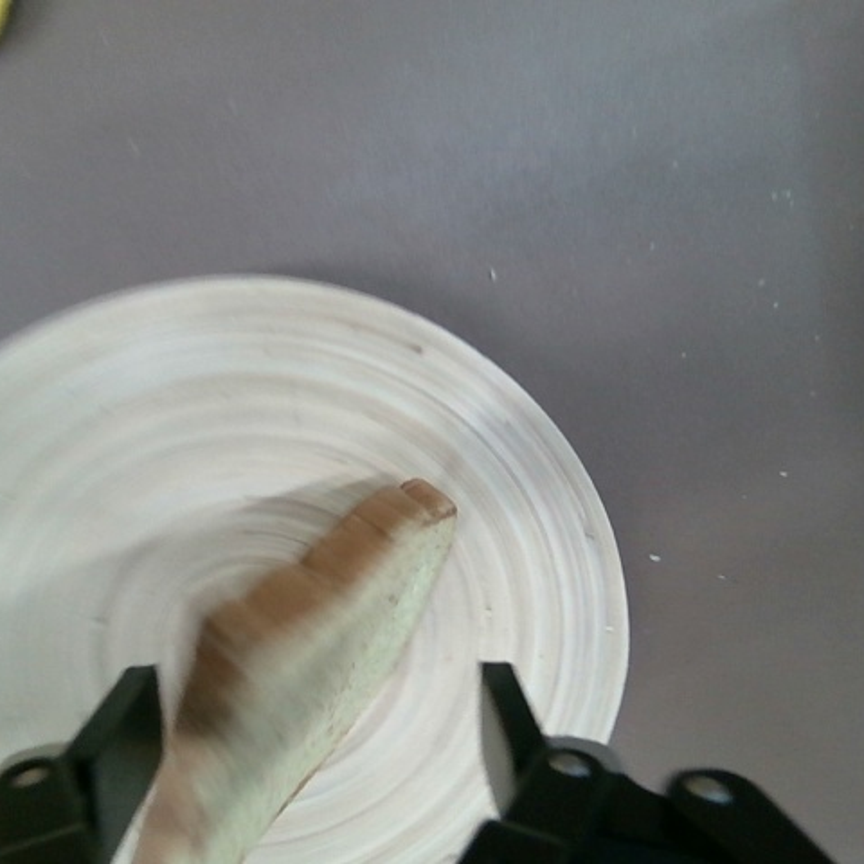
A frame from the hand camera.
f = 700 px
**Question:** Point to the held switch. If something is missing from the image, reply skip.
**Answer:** skip

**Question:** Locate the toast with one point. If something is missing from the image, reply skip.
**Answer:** (297, 677)

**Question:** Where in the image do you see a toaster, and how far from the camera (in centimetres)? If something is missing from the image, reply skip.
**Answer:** skip

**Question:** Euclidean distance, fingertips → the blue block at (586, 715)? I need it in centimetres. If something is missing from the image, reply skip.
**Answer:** skip

